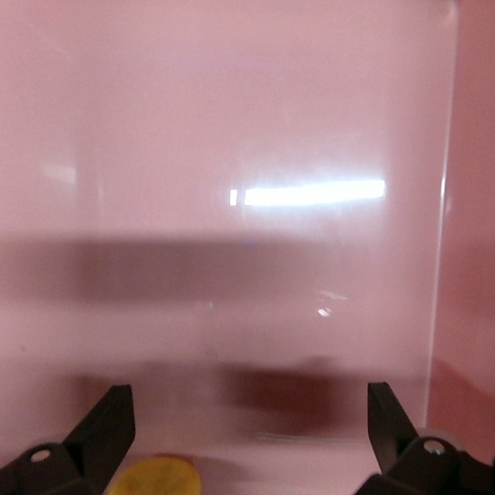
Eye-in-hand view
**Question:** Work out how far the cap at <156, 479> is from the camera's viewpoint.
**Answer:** The depth is 182 mm.

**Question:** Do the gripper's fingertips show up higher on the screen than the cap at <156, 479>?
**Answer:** Yes.

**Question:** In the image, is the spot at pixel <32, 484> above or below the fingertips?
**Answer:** The spot at pixel <32, 484> appears below the fingertips in the image.

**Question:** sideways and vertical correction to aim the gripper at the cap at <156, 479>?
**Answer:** Move 45 mm to the left and 48 mm down.

